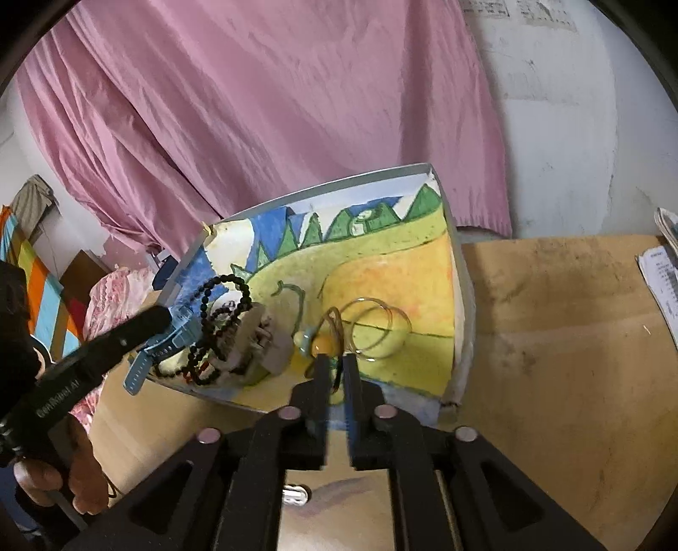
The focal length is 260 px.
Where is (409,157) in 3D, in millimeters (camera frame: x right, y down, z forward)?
(200, -370, 608)

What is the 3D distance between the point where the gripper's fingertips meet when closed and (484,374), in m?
0.091

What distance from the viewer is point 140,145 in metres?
0.546

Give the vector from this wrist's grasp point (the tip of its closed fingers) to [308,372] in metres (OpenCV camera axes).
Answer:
(-0.020, 0.018, 0.050)

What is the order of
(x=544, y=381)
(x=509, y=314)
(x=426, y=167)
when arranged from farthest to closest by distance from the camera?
(x=426, y=167), (x=509, y=314), (x=544, y=381)

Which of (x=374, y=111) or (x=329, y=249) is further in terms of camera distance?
(x=374, y=111)

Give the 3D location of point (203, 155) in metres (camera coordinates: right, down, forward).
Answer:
(-0.409, -0.436, 0.652)

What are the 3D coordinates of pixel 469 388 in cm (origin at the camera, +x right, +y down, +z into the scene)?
(8.1, 5.6, 13.4)

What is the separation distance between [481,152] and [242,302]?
661mm

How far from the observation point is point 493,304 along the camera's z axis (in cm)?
15.9

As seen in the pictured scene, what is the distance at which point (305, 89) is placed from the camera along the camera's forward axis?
510mm

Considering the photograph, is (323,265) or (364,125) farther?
(364,125)

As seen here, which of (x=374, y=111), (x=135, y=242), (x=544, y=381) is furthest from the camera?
(x=135, y=242)

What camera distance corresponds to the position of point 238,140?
0.678 m

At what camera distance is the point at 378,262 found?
8.73 inches

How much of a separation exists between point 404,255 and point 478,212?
2.019 feet

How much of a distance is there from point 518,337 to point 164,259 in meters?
1.323

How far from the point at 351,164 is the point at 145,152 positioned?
2.161 ft

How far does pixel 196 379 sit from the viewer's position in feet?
0.605

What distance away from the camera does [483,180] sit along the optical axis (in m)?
0.574

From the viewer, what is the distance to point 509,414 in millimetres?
113

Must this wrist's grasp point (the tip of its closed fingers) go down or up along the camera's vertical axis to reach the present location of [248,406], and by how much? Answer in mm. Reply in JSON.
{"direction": "down", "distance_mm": 37}

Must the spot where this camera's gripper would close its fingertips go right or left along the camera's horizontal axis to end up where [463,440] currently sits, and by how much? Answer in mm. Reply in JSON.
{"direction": "right", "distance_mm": 37}

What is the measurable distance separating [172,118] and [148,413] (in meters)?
0.791

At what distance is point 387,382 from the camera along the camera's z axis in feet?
0.478

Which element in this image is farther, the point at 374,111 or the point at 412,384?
the point at 374,111

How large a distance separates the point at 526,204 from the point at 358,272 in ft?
2.604
